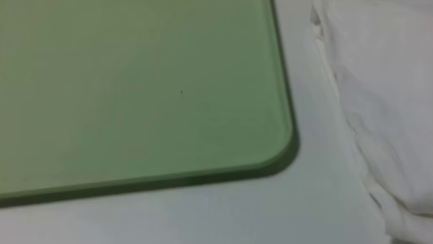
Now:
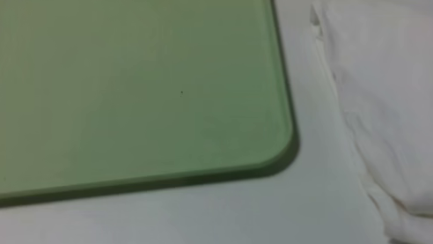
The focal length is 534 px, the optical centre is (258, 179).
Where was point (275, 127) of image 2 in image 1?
[275, 126]
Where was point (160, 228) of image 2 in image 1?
[160, 228]
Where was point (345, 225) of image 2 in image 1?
[346, 225]
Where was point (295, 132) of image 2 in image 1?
[295, 132]
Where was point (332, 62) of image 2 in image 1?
[332, 62]
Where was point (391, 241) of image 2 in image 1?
[392, 242]
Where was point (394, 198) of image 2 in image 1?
[396, 198]
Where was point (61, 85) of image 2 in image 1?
[60, 84]
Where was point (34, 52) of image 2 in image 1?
[33, 51]
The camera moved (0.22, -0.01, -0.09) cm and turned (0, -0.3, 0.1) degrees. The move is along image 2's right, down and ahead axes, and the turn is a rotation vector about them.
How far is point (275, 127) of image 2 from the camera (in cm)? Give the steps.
In image 1: (275, 126)
Lens distortion: small
With the camera's turn undone = (275, 126) rotated by (0, 0.3, -0.1) degrees = (278, 126)
Disparity in x = 278 - 275 = 3 px, too small to triangulate
Depth ~ 31.0 cm
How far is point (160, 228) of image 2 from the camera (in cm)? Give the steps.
In image 1: (160, 228)
Lens distortion: small
With the camera's turn undone = (160, 228) rotated by (0, 0.3, -0.1) degrees = (163, 228)
Disparity in x = 163 - 160 = 3 px, too small to triangulate
Depth ~ 28.6 cm
